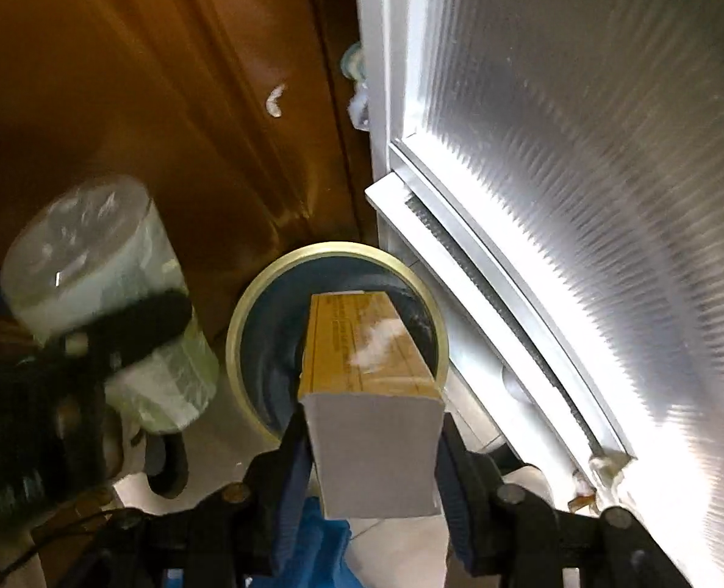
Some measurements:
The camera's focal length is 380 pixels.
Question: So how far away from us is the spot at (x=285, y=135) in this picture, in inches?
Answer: 9.9 inches.

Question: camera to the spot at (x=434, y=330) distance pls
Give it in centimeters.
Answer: 38.7 centimeters.

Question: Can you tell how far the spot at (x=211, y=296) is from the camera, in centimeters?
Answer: 38.9 centimeters.

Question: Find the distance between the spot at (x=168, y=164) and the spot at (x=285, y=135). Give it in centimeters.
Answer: 8.7 centimeters.

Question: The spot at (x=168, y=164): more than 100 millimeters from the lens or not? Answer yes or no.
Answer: Yes.

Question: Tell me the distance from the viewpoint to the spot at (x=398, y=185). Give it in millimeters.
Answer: 245 millimeters.

